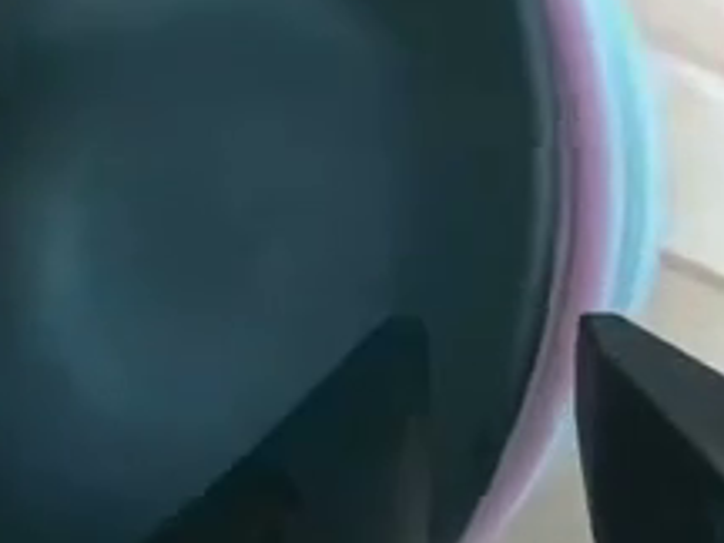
Query: Please report the distance between the lens and the black bowl seen at 62,132. I need it in cm. A rough figure will do.
Result: Around 19 centimeters.
Query: How much distance separates the camera from the spot at pixel 222,393? I need it in cm. A rough figure will do.
Result: Around 19 centimeters.
Query: Which is closer to the camera if you compare the spot at pixel 715,155 and the spot at pixel 397,534?
Result: The spot at pixel 397,534.
Query: Work out whether the spot at pixel 537,494 or the spot at pixel 139,249 is the more distant one.
Result: The spot at pixel 537,494.
